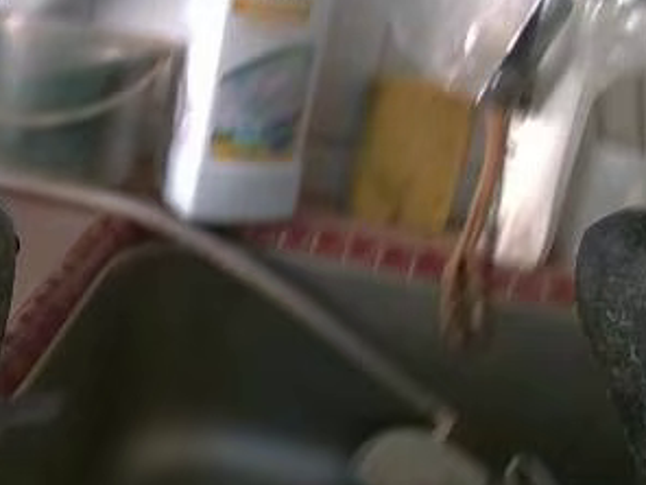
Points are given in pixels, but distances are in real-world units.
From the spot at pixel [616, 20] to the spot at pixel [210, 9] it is 204 millimetres.
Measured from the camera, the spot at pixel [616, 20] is 385 millimetres away.
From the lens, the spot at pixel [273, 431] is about 548 millimetres away.
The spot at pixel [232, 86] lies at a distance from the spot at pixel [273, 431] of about 214 millimetres.
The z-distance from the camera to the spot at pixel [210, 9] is 465 millimetres.
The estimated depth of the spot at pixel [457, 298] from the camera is 526 millimetres.
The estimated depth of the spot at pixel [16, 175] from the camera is 480 millimetres.
